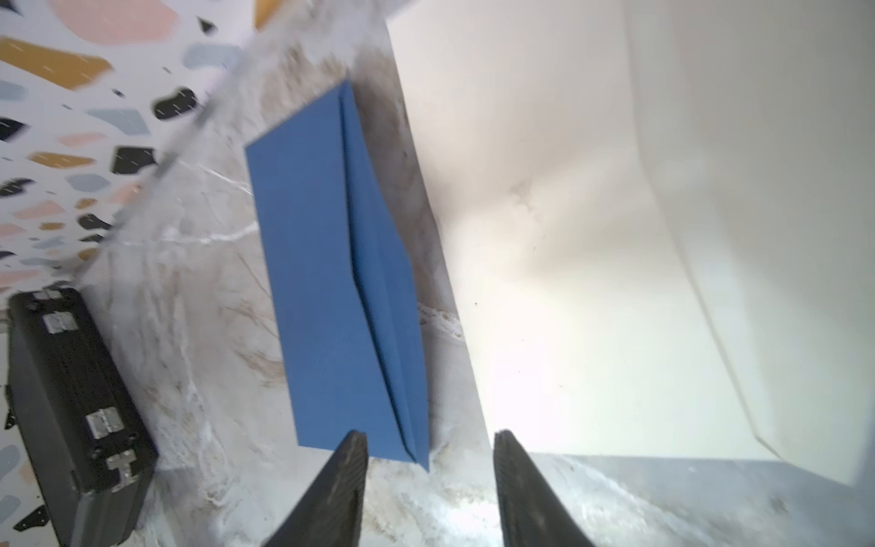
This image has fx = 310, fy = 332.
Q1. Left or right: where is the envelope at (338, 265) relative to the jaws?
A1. Left

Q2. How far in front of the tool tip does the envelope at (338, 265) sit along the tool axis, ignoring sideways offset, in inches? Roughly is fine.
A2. 5 in

